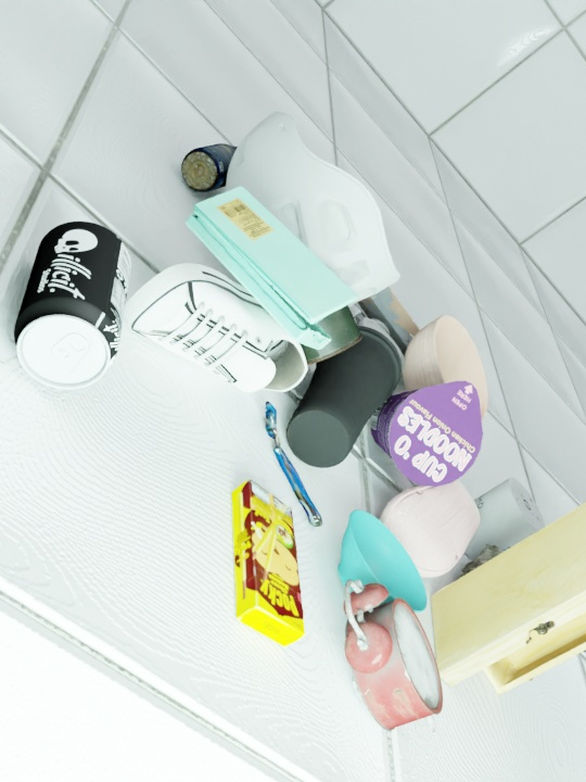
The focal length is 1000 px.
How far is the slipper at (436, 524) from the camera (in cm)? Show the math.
Edge pixels: (402, 491), (456, 565)
Physical span across the view ≈ 11.1 cm
Span in the image = √((456 - 402)² + (565 - 491)²) = 92 px
Depth = focal length · physical span / span in the image = 1000 · 11.1 / 92 = 120.7 cm
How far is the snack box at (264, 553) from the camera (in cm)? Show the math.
Edge pixels: (256, 485), (272, 640)
Physical span across the view ≈ 13.9 cm
Span in the image = √((272 - 256)² + (640 - 485)²) = 156 px
Depth = focal length · physical span / span in the image = 1000 · 13.9 / 156 = 89.1 cm
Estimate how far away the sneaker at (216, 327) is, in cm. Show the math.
Edge pixels: (140, 286), (305, 376)
Physical span across the view ≈ 18.7 cm
Span in the image = √((305 - 140)² + (376 - 286)²) = 188 px
Depth = focal length · physical span / span in the image = 1000 · 18.7 / 188 = 99.5 cm
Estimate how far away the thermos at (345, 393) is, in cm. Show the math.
Edge pixels: (386, 331), (294, 455)
Physical span across the view ≈ 17.8 cm
Span in the image = √((386 - 294)² + (455 - 331)²) = 154 px
Depth = focal length · physical span / span in the image = 1000 · 17.8 / 154 = 115.6 cm
